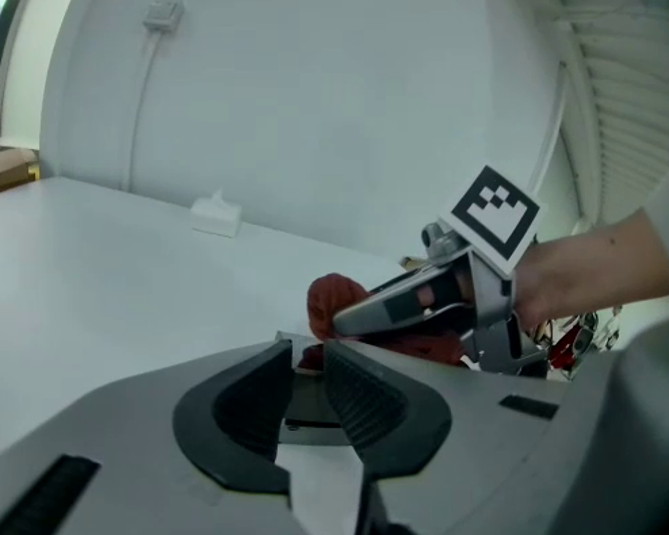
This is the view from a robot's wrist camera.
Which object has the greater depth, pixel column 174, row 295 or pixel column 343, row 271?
Pixel column 343, row 271 is further away.
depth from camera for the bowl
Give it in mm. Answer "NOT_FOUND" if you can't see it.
NOT_FOUND
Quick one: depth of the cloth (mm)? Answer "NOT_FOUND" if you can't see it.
The depth is 190 mm.
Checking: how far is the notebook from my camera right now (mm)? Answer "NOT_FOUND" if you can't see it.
NOT_FOUND
